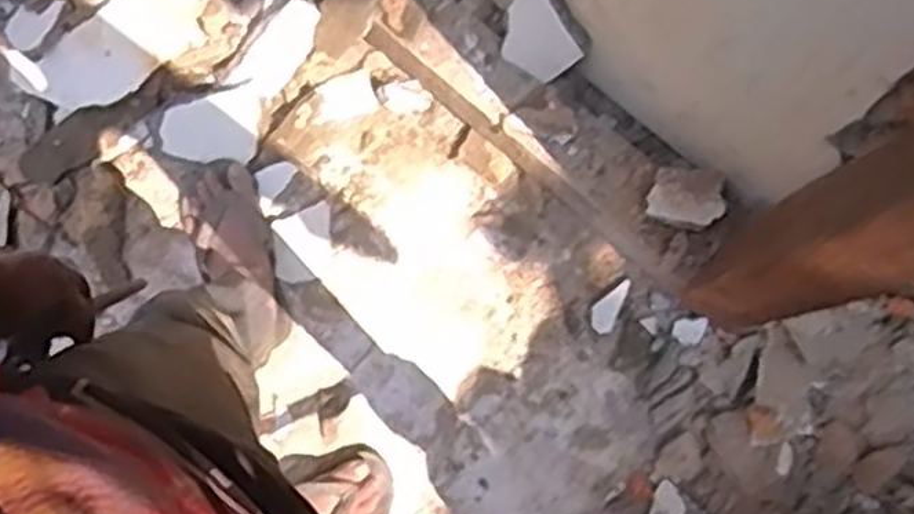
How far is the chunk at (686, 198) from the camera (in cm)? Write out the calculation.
Edge pixels: (646, 200), (726, 201)
Real size ≈ 10.1 cm
Apparent size = √((726 − 646)² + (201 − 200)²) = 80 px
Focal length ≈ 970 px
Depth = focal length × real size / apparent size = 970 × 10.1 / 80 = 122.5 cm
